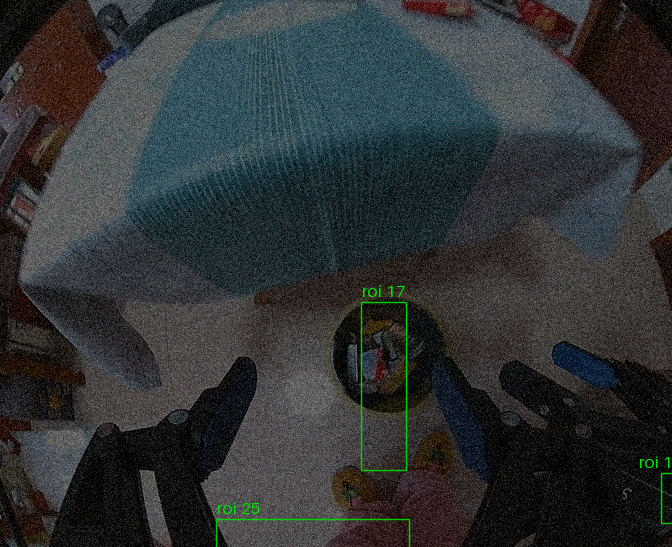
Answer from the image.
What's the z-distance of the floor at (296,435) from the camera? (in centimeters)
66
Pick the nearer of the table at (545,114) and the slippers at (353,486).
table
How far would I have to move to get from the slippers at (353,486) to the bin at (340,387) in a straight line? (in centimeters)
35
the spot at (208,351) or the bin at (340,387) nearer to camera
bin at (340,387)
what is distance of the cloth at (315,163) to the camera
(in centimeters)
14
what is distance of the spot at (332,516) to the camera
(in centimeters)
56
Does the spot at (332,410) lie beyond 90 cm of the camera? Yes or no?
no
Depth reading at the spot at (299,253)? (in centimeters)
24
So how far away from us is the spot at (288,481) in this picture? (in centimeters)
61
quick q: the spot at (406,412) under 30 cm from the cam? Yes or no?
no
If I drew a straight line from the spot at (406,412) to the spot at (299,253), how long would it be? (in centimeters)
37
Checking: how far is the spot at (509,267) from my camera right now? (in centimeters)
77
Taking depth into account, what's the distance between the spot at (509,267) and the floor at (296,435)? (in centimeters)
82
